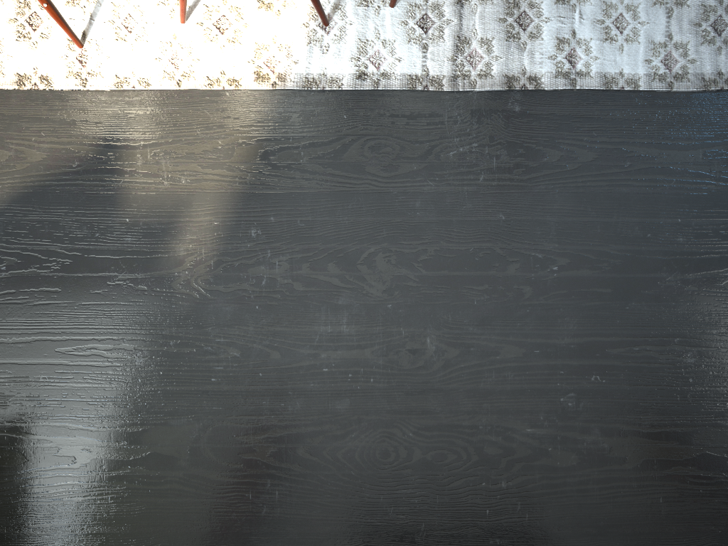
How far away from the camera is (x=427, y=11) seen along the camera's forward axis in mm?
1709

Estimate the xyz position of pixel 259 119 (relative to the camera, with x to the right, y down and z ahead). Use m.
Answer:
(-0.28, -0.42, 1.71)

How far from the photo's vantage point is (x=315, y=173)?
1.71 m

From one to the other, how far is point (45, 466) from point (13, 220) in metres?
0.67

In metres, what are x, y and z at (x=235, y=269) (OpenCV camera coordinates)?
(-0.35, -0.01, 1.71)

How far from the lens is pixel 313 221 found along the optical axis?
5.62 feet

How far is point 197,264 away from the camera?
5.62 feet

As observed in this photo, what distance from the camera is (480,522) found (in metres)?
1.71

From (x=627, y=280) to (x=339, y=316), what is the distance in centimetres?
79

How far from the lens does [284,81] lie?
1.71 m

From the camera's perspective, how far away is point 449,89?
1.71 meters

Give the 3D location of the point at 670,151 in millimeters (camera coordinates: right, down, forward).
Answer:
(834, -331, 1713)

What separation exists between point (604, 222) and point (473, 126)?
0.44 m

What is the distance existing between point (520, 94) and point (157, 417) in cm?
132

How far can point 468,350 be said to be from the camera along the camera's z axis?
1.71 meters

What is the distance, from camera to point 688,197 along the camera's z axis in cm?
171

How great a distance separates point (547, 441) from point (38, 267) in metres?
1.46

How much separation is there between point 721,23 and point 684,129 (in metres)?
0.30
